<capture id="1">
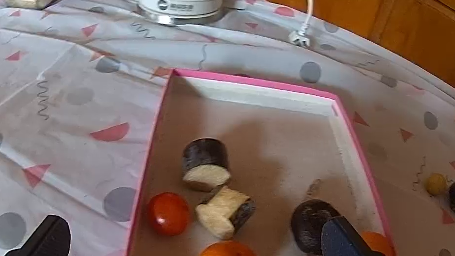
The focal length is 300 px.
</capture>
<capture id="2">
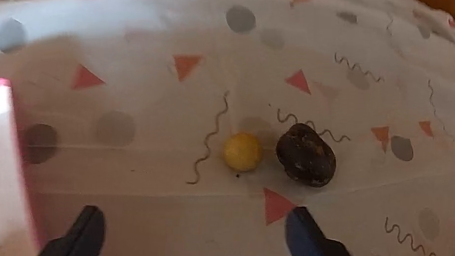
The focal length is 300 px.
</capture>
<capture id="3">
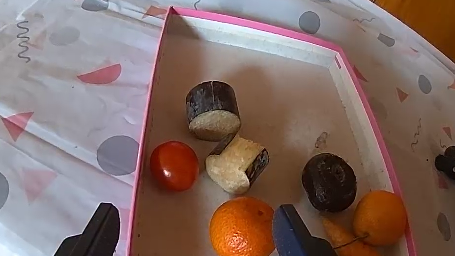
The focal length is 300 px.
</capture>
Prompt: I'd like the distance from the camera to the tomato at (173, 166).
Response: The tomato at (173, 166) is at a depth of 17.1 cm.

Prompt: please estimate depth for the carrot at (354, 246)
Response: The carrot at (354, 246) appears at a camera distance of 16.8 cm.

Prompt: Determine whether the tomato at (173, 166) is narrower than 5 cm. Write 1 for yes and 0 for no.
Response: 1

